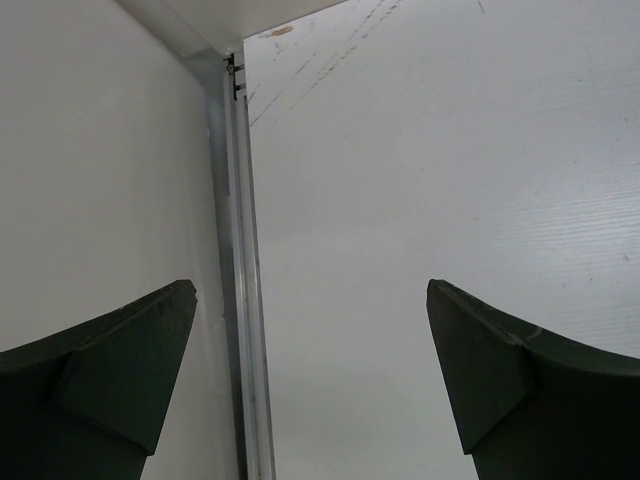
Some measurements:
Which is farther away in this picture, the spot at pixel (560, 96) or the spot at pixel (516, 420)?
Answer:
spot at pixel (560, 96)
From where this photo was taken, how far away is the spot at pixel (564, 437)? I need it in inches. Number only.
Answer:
2.6
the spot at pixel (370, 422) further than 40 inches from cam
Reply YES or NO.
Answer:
NO
